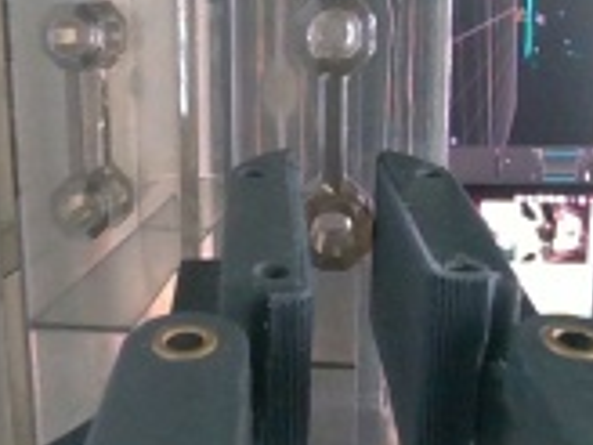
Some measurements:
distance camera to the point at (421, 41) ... 0.100 m
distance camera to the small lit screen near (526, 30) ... 1.553 m
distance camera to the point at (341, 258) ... 0.109 m
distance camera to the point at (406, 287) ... 0.088 m
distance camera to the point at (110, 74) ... 0.100 m
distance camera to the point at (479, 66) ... 1.585 m
